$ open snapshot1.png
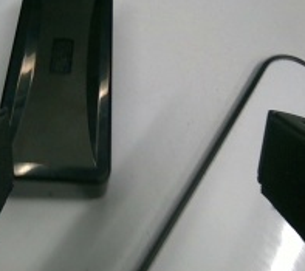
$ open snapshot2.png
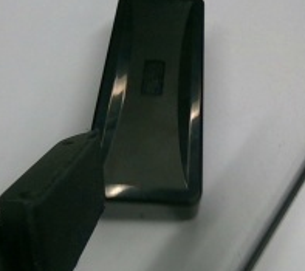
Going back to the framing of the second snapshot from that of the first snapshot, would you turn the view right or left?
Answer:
left
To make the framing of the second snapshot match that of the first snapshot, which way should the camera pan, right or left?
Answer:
right
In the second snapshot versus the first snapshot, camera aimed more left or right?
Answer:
left
